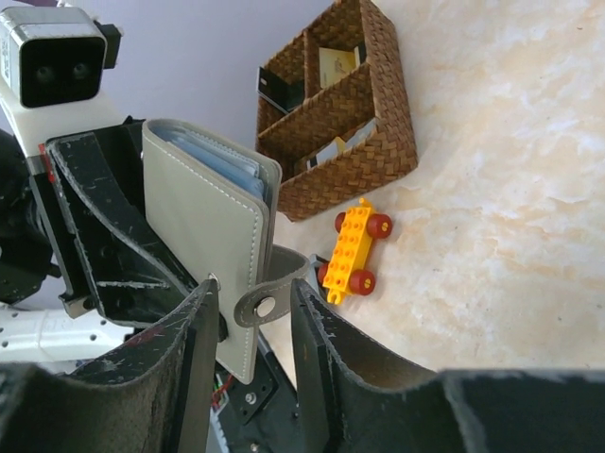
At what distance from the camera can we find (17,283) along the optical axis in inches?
11.42

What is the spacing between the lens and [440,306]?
0.387 m

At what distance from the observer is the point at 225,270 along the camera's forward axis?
0.519ft

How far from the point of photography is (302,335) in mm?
103

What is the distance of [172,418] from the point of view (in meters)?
0.064

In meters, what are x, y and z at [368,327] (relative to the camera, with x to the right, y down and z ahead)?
(0.067, 0.105, 0.430)

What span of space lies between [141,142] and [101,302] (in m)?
0.088

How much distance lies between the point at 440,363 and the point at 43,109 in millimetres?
354

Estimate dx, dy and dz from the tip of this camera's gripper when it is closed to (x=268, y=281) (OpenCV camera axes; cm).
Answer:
(0.5, -0.1, 0.5)

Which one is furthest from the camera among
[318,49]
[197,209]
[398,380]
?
[318,49]

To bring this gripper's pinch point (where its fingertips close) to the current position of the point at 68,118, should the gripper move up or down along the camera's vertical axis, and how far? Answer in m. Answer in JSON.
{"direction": "up", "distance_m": 0.079}

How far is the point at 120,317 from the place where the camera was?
8.29 inches

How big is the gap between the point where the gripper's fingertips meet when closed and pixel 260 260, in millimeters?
11

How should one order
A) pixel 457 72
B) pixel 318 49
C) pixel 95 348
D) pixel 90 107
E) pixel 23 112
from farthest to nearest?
pixel 318 49
pixel 457 72
pixel 95 348
pixel 90 107
pixel 23 112

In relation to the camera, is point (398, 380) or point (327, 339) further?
point (327, 339)

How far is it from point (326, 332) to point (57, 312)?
0.460 metres

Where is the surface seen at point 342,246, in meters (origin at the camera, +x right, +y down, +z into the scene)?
(0.043, 0.022, 0.454)

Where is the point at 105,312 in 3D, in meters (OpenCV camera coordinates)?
(-0.105, 0.046, 0.209)

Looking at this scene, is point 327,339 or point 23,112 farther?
point 23,112

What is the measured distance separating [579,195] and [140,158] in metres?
0.334

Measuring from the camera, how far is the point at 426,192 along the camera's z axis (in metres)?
0.443

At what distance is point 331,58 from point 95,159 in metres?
0.471

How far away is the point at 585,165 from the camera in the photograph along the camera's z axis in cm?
35.0

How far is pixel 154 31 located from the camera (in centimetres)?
59.0

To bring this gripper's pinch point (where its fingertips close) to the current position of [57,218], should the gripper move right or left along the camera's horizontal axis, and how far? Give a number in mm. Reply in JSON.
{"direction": "left", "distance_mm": 112}

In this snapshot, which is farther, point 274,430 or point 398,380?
point 274,430

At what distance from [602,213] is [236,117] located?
0.549 m
